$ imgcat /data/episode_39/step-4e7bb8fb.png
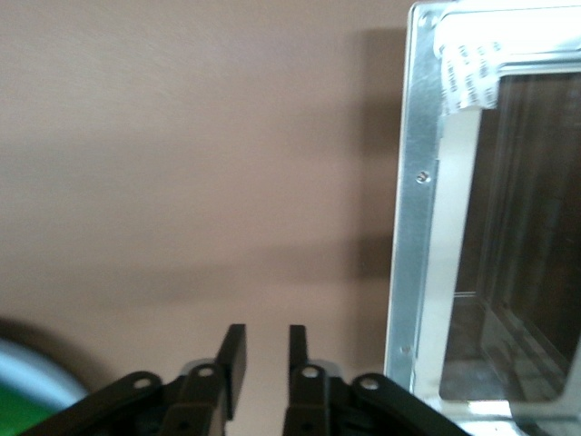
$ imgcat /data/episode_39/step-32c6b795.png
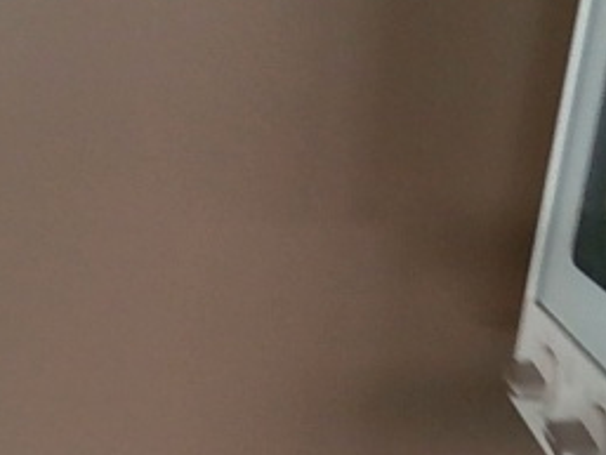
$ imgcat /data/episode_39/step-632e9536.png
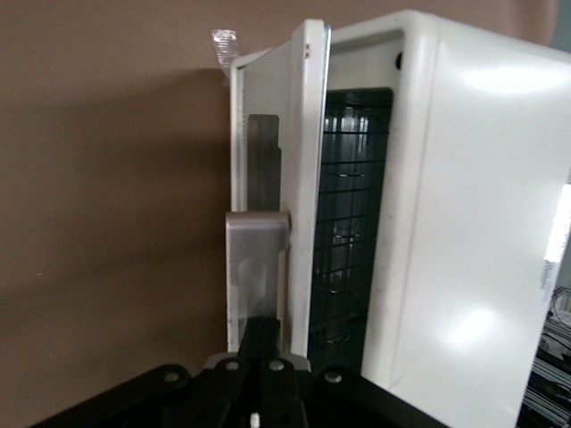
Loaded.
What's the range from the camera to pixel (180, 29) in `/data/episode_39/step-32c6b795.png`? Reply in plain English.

Roughly 50.1 cm from the viewpoint.

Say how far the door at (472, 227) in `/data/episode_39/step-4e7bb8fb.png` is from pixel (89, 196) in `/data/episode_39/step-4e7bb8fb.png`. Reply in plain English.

Estimated: 26.3 cm.

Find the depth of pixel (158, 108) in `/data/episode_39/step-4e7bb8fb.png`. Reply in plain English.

The camera is 21.4 cm from pixel (158, 108) in `/data/episode_39/step-4e7bb8fb.png`.

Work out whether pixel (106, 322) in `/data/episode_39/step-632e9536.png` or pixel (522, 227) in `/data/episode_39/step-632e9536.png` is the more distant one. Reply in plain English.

Farther: pixel (106, 322) in `/data/episode_39/step-632e9536.png`

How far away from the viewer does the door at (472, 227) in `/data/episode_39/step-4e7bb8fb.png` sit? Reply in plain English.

Roughly 24.3 cm from the viewpoint.

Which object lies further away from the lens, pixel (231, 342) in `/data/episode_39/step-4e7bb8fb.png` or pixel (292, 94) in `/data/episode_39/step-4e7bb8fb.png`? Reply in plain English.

Pixel (292, 94) in `/data/episode_39/step-4e7bb8fb.png`, I'd say.

